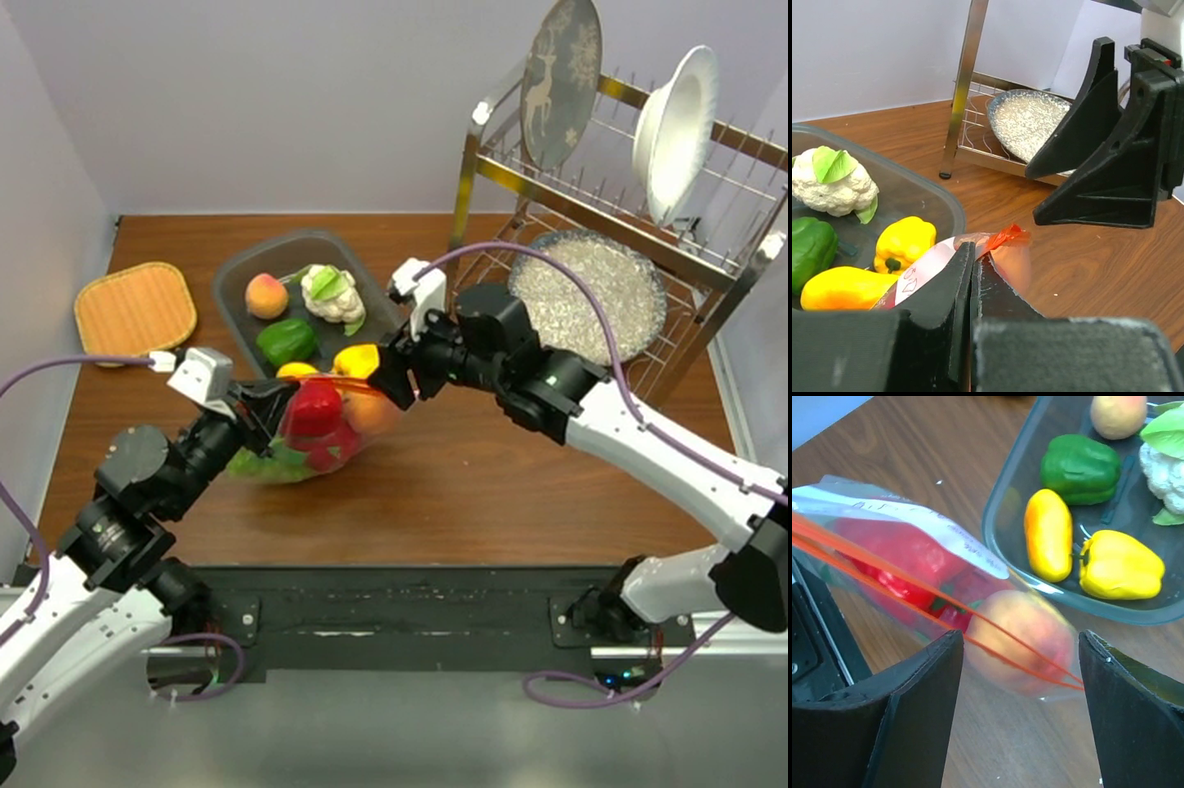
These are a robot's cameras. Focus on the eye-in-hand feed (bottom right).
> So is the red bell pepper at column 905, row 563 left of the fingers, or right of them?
My answer: left.
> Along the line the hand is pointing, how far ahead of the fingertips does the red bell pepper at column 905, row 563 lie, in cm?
About 3.5 centimeters, forward only.
